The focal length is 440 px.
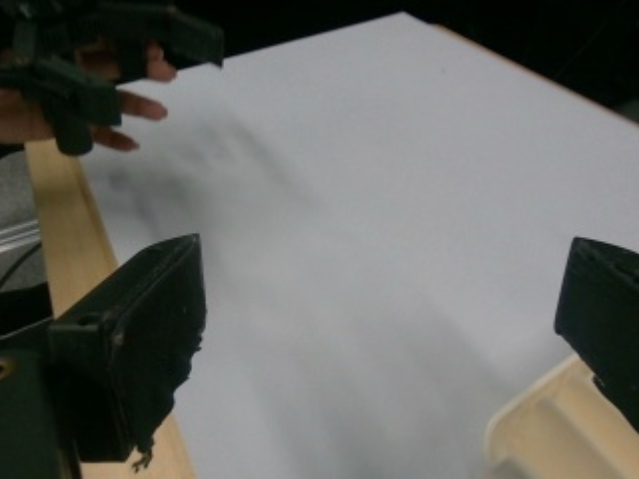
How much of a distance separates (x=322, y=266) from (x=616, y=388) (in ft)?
0.836

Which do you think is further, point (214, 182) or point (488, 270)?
point (214, 182)

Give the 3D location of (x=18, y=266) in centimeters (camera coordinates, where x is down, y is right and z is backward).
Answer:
(7.2, -80.3, -118.8)

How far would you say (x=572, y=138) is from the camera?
42.3 cm

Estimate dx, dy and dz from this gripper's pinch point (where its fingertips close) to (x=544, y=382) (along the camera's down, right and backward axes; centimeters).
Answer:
(6.1, 9.3, -8.8)

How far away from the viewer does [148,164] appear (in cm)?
42.2

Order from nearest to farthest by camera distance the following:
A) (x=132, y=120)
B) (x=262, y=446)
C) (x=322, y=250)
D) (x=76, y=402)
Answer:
(x=76, y=402) → (x=262, y=446) → (x=322, y=250) → (x=132, y=120)

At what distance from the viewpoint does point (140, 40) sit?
28.5 cm

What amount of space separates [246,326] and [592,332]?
0.780 feet

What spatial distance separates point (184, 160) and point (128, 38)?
0.494 feet

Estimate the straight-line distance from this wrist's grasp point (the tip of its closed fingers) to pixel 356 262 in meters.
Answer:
0.214

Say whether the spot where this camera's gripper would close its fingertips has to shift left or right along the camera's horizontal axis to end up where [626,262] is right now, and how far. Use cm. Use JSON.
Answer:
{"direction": "right", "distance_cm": 4.1}

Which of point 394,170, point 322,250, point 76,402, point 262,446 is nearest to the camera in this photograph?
point 76,402

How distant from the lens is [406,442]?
0.770 feet

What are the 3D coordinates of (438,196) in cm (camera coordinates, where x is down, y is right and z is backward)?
(-3.7, 10.3, -37.2)

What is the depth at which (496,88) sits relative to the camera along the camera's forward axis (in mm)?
496

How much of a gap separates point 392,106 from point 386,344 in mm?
296

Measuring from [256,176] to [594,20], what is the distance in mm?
1421

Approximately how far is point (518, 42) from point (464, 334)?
5.025 ft

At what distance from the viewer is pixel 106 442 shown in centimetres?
6.4

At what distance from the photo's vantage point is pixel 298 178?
39.7cm

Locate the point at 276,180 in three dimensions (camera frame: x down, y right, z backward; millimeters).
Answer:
(-54, -38, -397)

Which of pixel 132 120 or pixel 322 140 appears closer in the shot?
pixel 322 140

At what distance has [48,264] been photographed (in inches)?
14.35

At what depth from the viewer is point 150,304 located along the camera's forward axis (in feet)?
0.229

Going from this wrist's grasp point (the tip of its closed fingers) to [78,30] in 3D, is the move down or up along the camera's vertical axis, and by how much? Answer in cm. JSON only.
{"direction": "up", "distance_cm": 13.2}

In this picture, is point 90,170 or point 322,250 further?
point 90,170
